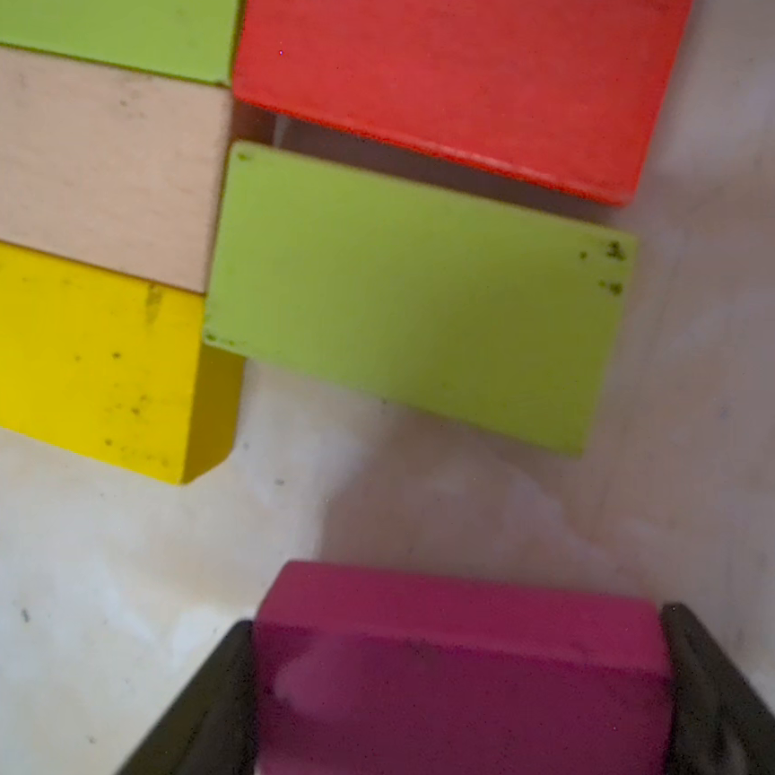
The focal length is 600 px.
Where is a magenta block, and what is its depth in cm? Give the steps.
Pixel: (442, 693)
Edges: (257, 675), (670, 721)
Size in the image = sqrt((670 - 257)^2 + (721 - 675)^2) = 416 px
True size: about 5.8 cm
Depth = focal length * true size / size in the image = 600 * 5.8 / 416 = 8.4 cm
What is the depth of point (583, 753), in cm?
8.4
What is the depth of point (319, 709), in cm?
8.7
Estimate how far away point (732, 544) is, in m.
0.10
